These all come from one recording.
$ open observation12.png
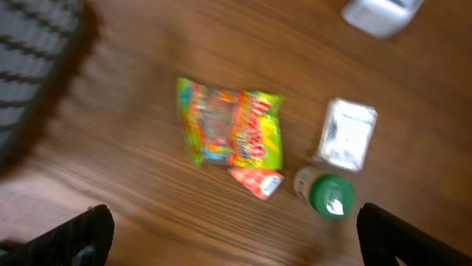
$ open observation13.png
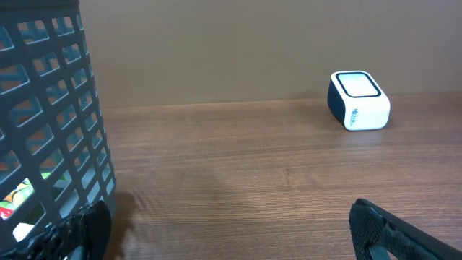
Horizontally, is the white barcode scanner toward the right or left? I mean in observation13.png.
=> right
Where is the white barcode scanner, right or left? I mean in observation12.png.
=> right
